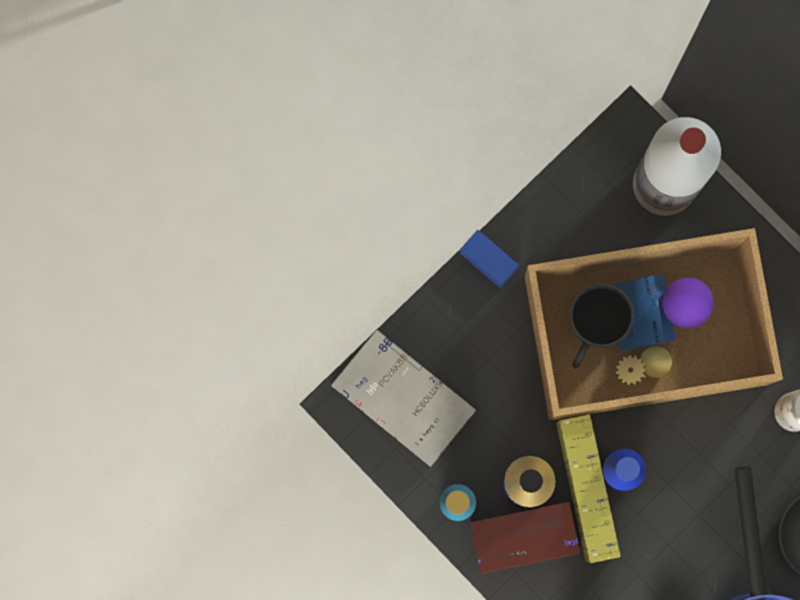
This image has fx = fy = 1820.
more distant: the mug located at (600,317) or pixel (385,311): pixel (385,311)
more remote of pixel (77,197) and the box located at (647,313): pixel (77,197)
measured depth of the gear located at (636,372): 2.44 m
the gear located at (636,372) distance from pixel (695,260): 0.18 m
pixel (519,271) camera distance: 2.50 m
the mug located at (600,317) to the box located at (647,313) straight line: 0.06 m
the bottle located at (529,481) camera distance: 2.33 m
